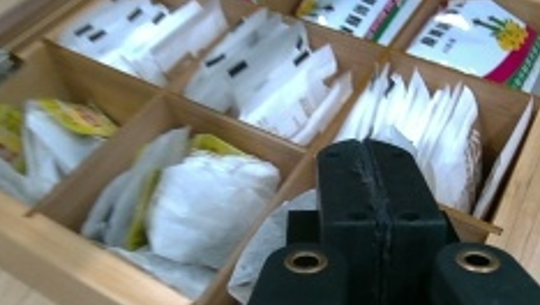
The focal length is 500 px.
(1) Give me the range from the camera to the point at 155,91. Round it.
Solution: Estimated at 8 inches.
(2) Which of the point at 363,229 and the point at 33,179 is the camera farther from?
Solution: The point at 33,179.
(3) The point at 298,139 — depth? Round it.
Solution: Its depth is about 8 inches.
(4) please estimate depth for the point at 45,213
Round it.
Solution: Looks like 7 inches.
